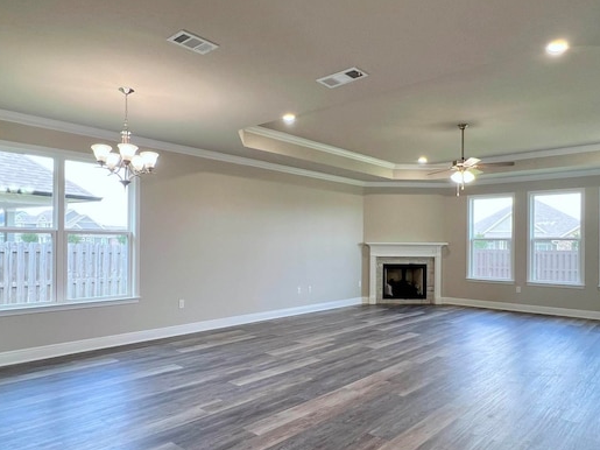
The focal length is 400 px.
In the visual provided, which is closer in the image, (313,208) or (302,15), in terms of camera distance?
(302,15)

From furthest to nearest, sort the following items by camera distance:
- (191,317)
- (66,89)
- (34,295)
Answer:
1. (191,317)
2. (34,295)
3. (66,89)

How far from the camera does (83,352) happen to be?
197 inches

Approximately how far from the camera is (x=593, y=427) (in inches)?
116

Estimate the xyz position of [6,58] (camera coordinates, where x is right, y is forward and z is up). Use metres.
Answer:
(-2.33, 3.31, 1.31)

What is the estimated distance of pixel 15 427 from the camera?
2971 mm

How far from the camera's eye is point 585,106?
4.84 m

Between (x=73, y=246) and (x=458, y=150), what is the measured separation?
246 inches

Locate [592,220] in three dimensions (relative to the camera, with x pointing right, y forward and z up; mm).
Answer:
(5410, 7398, 69)

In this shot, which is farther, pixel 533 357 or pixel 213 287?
pixel 213 287

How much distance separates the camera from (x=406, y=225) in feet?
30.6

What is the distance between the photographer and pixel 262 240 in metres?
7.20

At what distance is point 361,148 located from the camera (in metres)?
7.20

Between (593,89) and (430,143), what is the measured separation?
2642 mm

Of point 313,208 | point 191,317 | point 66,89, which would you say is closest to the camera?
point 66,89

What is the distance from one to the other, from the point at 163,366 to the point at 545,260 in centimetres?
739

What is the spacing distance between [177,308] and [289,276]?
2310 millimetres

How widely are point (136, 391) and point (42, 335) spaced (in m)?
1.88

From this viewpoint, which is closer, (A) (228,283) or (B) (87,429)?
(B) (87,429)

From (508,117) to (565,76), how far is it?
1.34 metres

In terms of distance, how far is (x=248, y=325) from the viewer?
663 cm

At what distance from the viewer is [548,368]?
14.3 feet

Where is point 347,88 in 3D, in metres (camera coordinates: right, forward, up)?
(0.44, 3.78, 1.26)
